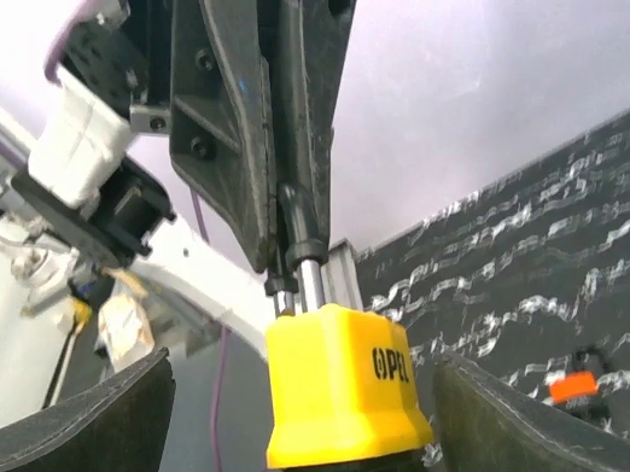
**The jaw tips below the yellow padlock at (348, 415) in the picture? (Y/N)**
N

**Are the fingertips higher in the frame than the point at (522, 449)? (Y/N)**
Y

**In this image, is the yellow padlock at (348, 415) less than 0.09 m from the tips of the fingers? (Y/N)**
Y

